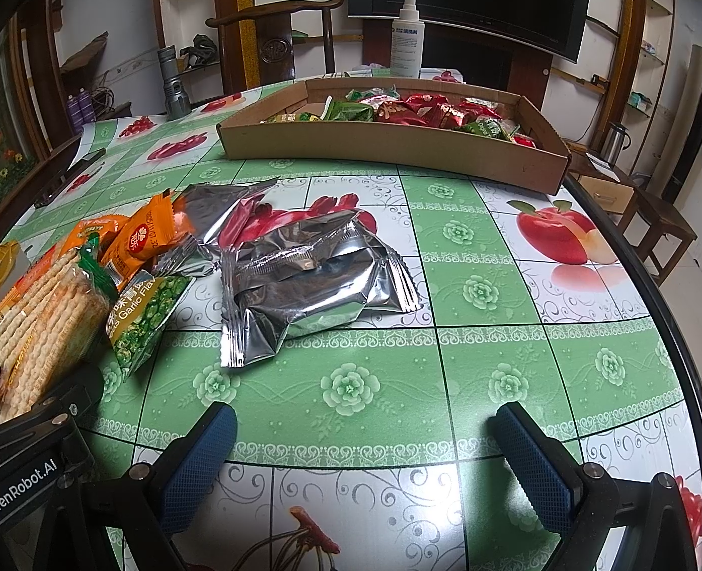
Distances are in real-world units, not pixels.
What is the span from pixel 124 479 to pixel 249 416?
61mm

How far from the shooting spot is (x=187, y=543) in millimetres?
73

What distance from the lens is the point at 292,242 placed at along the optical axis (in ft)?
0.468

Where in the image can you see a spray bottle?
[407, 36]

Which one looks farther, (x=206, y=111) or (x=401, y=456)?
(x=206, y=111)

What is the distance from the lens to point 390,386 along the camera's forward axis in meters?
0.118

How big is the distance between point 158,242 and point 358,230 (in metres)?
0.107

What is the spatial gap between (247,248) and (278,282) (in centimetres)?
3.1

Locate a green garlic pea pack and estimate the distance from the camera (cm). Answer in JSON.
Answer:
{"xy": [147, 312], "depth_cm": 11.4}

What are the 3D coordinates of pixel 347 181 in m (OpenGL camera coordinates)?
(-0.003, 0.079, -0.226)

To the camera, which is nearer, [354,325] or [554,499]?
[554,499]

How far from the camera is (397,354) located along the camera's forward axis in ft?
0.422

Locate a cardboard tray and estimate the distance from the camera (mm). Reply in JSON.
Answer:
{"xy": [396, 146], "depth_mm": 223}

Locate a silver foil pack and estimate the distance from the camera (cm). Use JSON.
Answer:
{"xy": [305, 286], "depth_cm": 12.7}

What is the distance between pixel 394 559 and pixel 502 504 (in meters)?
0.044

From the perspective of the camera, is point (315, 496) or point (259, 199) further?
point (259, 199)

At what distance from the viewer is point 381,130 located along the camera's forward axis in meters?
0.214

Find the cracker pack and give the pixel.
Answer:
(38, 322)

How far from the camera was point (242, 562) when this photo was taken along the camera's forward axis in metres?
0.071

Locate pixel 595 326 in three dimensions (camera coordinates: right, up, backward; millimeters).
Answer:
(137, -19, -133)

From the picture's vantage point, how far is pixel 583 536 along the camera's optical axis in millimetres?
33

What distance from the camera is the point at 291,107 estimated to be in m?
0.358
